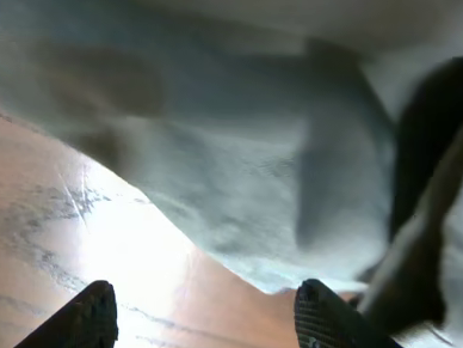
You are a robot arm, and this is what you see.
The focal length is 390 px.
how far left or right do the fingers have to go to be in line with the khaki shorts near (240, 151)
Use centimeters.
1.2 cm right
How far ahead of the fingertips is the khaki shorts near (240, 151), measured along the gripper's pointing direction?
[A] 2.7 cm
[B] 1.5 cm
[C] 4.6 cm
[C]
